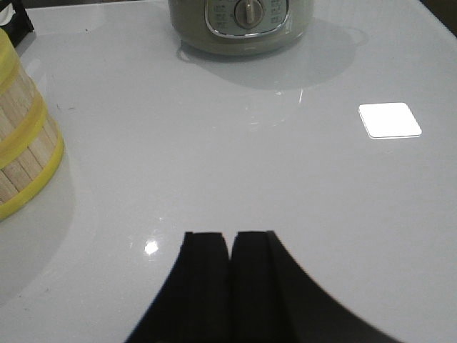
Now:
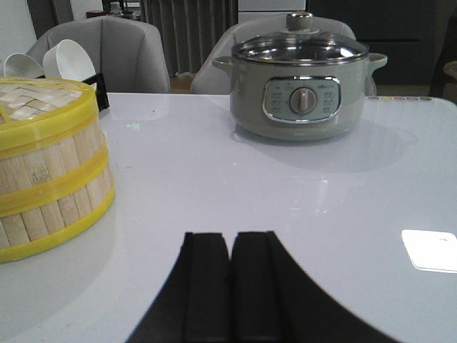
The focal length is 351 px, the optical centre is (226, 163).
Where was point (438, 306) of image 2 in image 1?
[379, 219]
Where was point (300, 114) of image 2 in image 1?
[247, 28]
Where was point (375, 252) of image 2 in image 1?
[324, 173]
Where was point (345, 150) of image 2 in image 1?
[297, 60]
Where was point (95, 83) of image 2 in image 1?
[10, 4]
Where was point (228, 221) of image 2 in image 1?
[185, 159]
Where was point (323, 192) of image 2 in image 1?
[276, 114]
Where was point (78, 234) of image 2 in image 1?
[35, 195]
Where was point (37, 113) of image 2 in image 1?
out of view
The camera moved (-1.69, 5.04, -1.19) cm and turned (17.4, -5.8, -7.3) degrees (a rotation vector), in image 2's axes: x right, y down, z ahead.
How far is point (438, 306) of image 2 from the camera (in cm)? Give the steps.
Same point in image 1: (379, 219)
Lens distortion: small
With the camera's turn undone = (379, 219) rotated by (-17.4, 5.8, 7.3) degrees = (427, 370)
Parallax in y = 370 − 306 = 64 px
Pixels from centre = 370 − 163 = 207 px
Depth = (focal length × move down − pixels from centre × move ahead) ÷ parallax = (351 × 5.04 − 207 × (-1.19)) ÷ 64 = (1769.04 − (-246.33)) ÷ 64 = 2015.37 ÷ 64 = 31.5 cm
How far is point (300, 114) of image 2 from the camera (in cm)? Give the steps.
Same point in image 1: (247, 28)
Lens distortion: small
With the camera's turn undone = (247, 28) rotated by (-17.4, 5.8, 7.3) degrees = (290, 145)
Parallax in y = 145 − 114 = 31 px
Pixels from centre = 145 − 163 = -18 px
Depth = (focal length × move down − pixels from centre × move ahead) ÷ parallax = (351 × 5.04 − (-18) × (-1.19)) ÷ 31 = (1769.04 − 21.42) ÷ 31 = 1747.62 ÷ 31 = 56.4 cm
